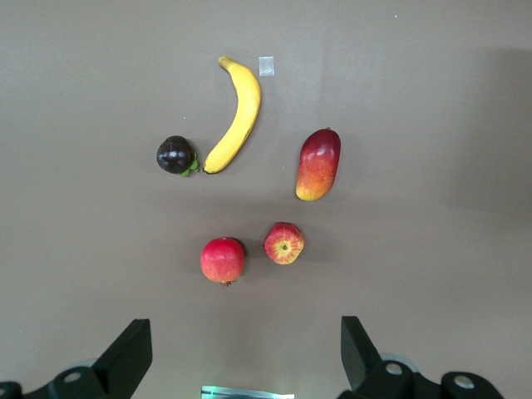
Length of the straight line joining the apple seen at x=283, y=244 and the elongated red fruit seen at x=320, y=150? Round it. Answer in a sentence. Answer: Measured point to point, the apple seen at x=283, y=244 and the elongated red fruit seen at x=320, y=150 are 17 centimeters apart.
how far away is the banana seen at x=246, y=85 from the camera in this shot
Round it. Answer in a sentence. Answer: The camera depth at the banana seen at x=246, y=85 is 51 centimeters.
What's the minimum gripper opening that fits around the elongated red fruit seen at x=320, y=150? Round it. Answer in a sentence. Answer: The real width of the elongated red fruit seen at x=320, y=150 is roughly 6 centimeters.
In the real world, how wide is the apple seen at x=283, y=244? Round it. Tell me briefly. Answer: The apple seen at x=283, y=244 measures 6 centimeters across.
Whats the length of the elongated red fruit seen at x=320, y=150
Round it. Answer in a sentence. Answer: The true length of the elongated red fruit seen at x=320, y=150, not its pixel size, is 11 centimeters.
